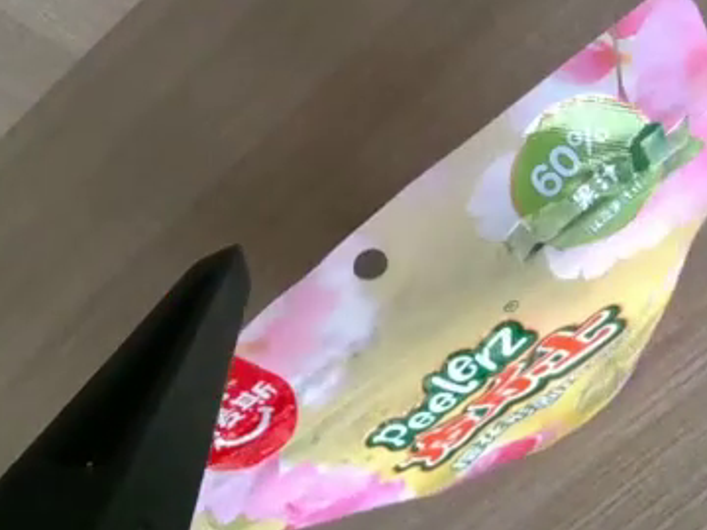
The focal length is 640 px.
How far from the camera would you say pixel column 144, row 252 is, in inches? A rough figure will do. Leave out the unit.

16

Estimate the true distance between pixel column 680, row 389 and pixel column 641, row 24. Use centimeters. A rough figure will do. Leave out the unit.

24

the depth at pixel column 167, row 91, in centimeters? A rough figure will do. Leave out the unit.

40

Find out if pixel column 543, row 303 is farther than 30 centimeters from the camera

Nope

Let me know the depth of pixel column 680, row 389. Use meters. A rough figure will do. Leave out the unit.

0.30

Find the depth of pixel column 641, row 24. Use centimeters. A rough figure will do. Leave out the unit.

12

